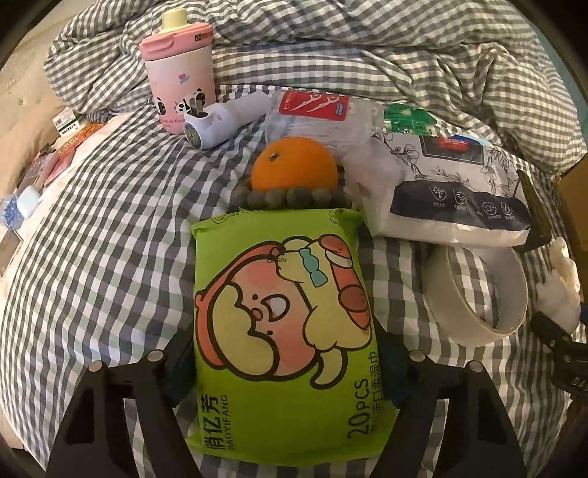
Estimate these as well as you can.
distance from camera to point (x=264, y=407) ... 2.7 inches.
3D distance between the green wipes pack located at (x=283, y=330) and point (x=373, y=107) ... 6.4 inches.
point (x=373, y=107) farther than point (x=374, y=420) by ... 2.8 inches.
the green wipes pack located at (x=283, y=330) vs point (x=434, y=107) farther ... Point (x=434, y=107).
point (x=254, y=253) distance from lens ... 3.8 inches.
